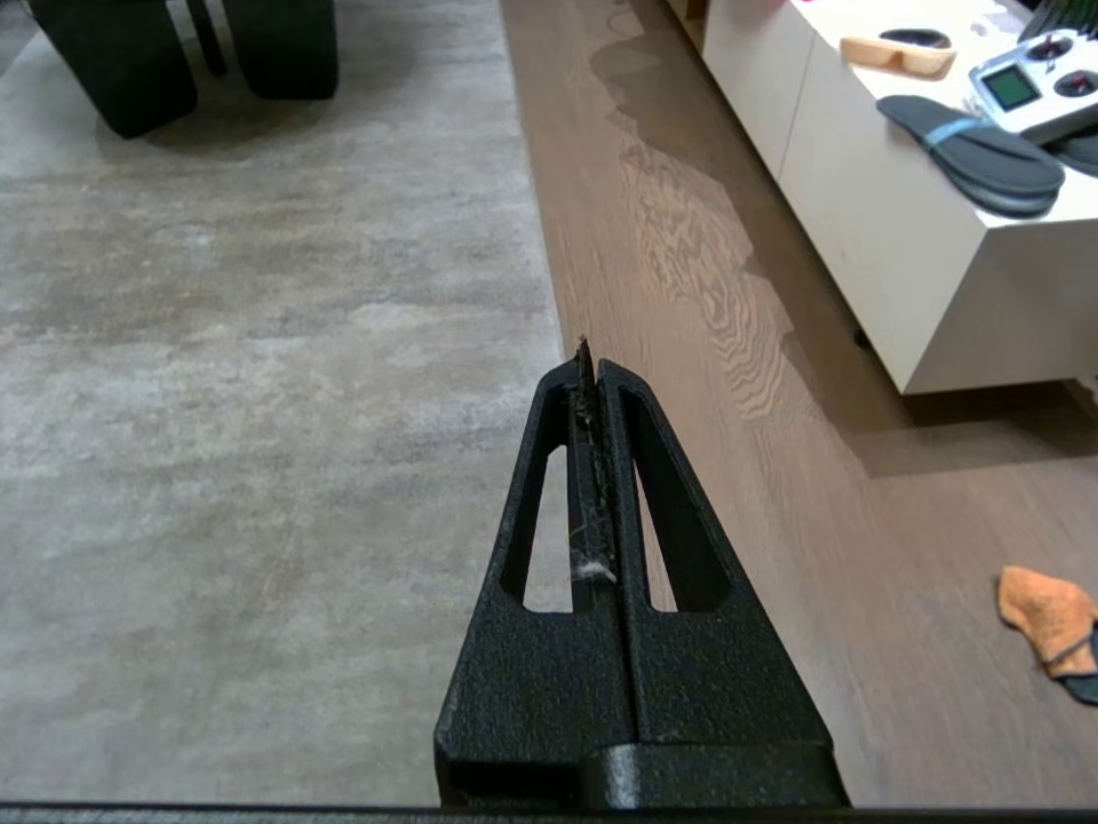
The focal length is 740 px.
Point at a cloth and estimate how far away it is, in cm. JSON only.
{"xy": [1048, 608], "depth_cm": 92.6}
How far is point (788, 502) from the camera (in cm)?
108.6
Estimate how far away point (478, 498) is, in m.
1.103
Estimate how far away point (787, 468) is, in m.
1.126
